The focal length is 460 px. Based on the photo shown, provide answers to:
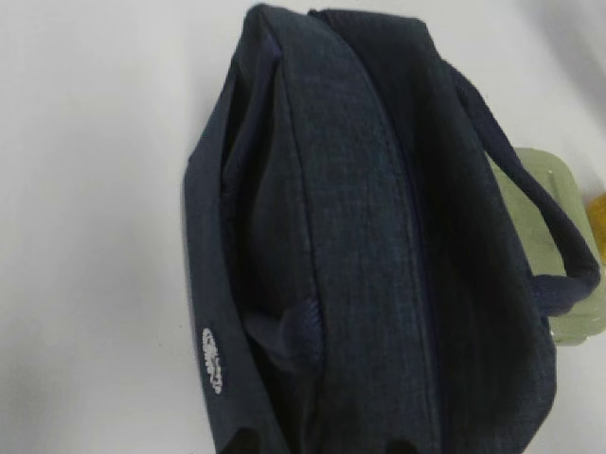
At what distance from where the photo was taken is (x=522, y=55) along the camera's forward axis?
18.31 inches

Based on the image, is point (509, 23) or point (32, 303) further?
point (509, 23)

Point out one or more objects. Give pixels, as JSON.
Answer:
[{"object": "small white tag", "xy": [215, 357]}]

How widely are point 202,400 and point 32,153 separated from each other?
0.236 meters

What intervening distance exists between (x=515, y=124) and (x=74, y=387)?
16.96 inches

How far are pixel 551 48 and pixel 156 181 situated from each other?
0.402 meters

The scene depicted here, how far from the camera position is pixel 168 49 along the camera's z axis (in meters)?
0.409

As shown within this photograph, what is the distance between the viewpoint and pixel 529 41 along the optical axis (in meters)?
0.472

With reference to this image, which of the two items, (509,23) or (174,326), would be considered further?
(509,23)

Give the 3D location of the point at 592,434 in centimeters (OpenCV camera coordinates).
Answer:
(22.7, 17.4, 37.0)

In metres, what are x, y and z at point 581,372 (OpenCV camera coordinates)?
(0.224, 0.128, 0.380)

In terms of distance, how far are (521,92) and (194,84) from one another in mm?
306

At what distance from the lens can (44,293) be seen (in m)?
0.350

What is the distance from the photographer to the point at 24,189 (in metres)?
0.367

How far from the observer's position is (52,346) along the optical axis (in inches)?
13.47

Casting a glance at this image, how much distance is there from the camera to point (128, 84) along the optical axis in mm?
396

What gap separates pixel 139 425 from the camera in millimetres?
335
